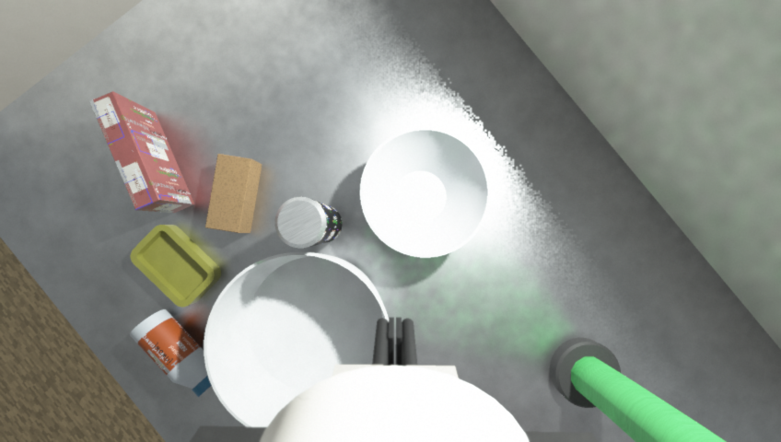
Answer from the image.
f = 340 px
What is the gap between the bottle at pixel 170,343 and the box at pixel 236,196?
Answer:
13 cm
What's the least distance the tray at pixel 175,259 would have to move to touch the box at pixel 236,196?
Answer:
4 cm
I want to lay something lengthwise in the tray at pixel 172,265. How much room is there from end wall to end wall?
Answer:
9 cm
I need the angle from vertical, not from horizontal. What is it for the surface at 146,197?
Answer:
90°
